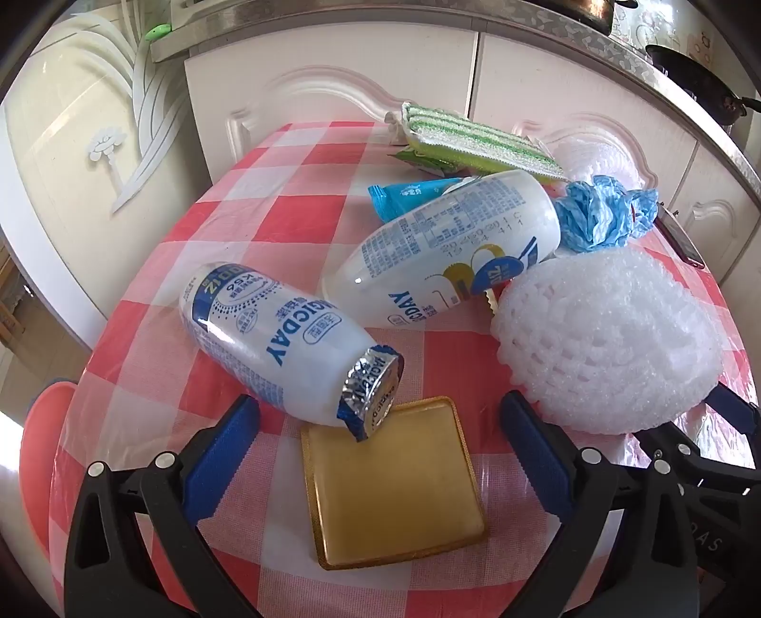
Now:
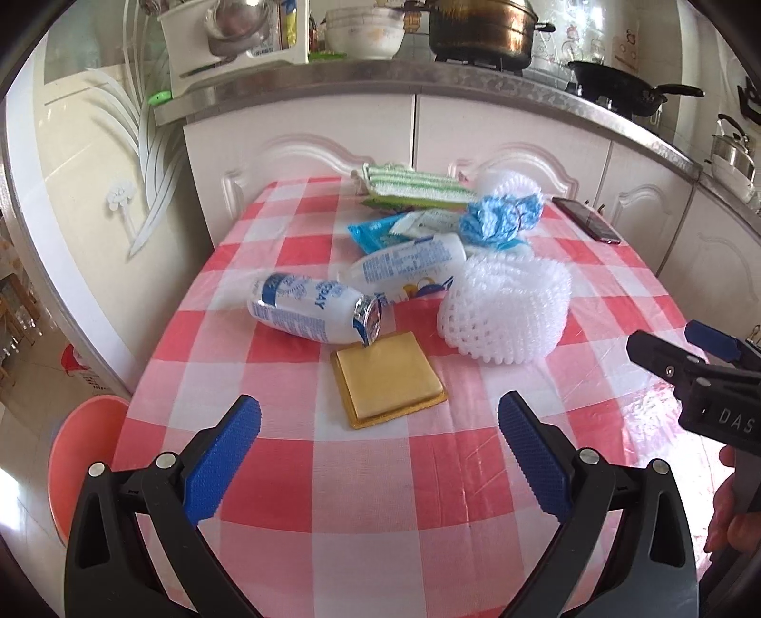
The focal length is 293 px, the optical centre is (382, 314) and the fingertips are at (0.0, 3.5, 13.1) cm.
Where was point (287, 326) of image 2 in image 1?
[224, 369]
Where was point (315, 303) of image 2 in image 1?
[268, 347]
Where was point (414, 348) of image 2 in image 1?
[450, 442]
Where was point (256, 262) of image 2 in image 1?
[228, 233]
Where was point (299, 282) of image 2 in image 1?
[252, 292]
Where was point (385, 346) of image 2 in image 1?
[396, 434]
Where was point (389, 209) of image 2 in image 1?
[435, 169]
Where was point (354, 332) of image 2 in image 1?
[339, 422]
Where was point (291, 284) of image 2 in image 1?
[237, 294]
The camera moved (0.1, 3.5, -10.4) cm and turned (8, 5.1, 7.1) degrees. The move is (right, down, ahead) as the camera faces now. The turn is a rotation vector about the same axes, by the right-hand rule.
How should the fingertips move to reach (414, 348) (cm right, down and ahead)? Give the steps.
Match in image 1: (450, 442)
Lens distortion: small
Corrected for the turn = (450, 442) rotated by (-8, -5.1, -7.1) degrees = (446, 482)
Disparity in y = 482 − 348 = 134 px
Pixels from centre = 482 − 314 = 168 px
Depth = (focal length × move down − pixels from centre × move ahead) ÷ disparity = (293 × 3.5 − 168 × (-10.4)) ÷ 134 = (1025.5 − (-1747.2)) ÷ 134 = 2772.7 ÷ 134 = 20.7 cm
Right of the camera = (x − centre x) × depth ÷ focal length = (414 − 382) × 20.7 ÷ 293 = 2.3 cm
Down from the camera = (y − centre y) × depth ÷ focal length = (348 − 314) × 20.7 ÷ 293 = 2.4 cm
From the fingertips = (right, down, depth) − fingertips = (2.3, 2.4, 20.7) − (0.0, 3.5, 13.1) = (2.3, -1.1, 7.6) cm
Between the fingers? no
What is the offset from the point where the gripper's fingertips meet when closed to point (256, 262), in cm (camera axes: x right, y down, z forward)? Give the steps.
Match in image 1: (228, 233)
Lens distortion: too large to triangulate
Estimated depth ≈ 28.2 cm
Right of the camera ≈ -13.1 cm
Down from the camera ≈ -5.4 cm
From the fingertips = (right, down, depth) − fingertips = (-13.1, -5.4, 28.2) − (0.0, 3.5, 13.1) = (-13.1, -8.9, 15.1) cm
Between the fingers? no
